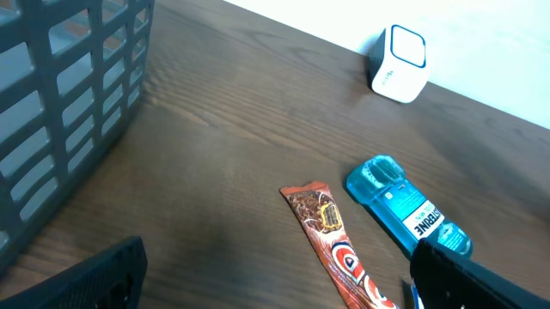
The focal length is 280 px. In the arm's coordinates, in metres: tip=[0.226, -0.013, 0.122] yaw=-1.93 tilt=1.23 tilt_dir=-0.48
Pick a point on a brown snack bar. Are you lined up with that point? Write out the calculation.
Brown snack bar: at (310, 200)
Spot straight below the gripper: below the picture
Gap right in the picture ≈ 0.076 m
Gap up in the picture ≈ 0.112 m
Picture right, in the arm's axes = (cos(yaw), sin(yaw)) = (cos(-1.93), sin(-1.93)) = (-0.352, -0.936)
Picture up, in the arm's axes = (-sin(yaw), cos(yaw)) = (0.936, -0.352)
Move = gap right × picture right + gap up × picture up = 0.076 × (-0.352, -0.936) + 0.112 × (0.936, -0.352) = (0.078, -0.111) m
Target = tip + move = (0.226, -0.013) + (0.078, -0.111) = (0.304, -0.124) m
Distance to move = √(0.078² + (-0.111)²) = 0.136 m
Lined up (within 0.02 m)? 0.136 ≥ 0.02, so no
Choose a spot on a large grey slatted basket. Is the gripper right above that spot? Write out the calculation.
Large grey slatted basket: at (75, 41)
Spot straight below the gripper: below the picture
Gap right in the picture ≈ -0.099 m
Gap up in the picture ≈ 0.084 m
Picture right, in the arm's axes = (cos(yaw), sin(yaw)) = (cos(-1.93), sin(-1.93)) = (-0.352, -0.936)
Picture up, in the arm's axes = (-sin(yaw), cos(yaw)) = (0.936, -0.352)
Move = gap right × picture right + gap up × picture up = -0.099 × (-0.352, -0.936) + 0.084 × (0.936, -0.352) = (0.113, 0.063) m
Target = tip + move = (0.226, -0.013) + (0.113, 0.063) = (0.339, 0.050) m
Distance to move = √(0.113² + 0.063²) = 0.129 m
Lined up (within 0.02 m)? 0.129 ≥ 0.02, so no
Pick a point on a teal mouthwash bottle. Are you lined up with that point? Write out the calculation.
Teal mouthwash bottle: at (411, 219)
Spot straight below the gripper: below the picture
Gap right in the picture ≈ 0.179 m
Gap up in the picture ≈ 0.104 m
Picture right, in the arm's axes = (cos(yaw), sin(yaw)) = (cos(-1.93), sin(-1.93)) = (-0.352, -0.936)
Picture up, in the arm's axes = (-sin(yaw), cos(yaw)) = (0.936, -0.352)
Move = gap right × picture right + gap up × picture up = 0.179 × (-0.352, -0.936) + 0.104 × (0.936, -0.352) = (0.034, -0.204) m
Target = tip + move = (0.226, -0.013) + (0.034, -0.204) = (0.260, -0.217) m
Distance to move = √(0.034² + (-0.204)²) = 0.207 m
Lined up (within 0.02 m)? 0.207 ≥ 0.02, so no
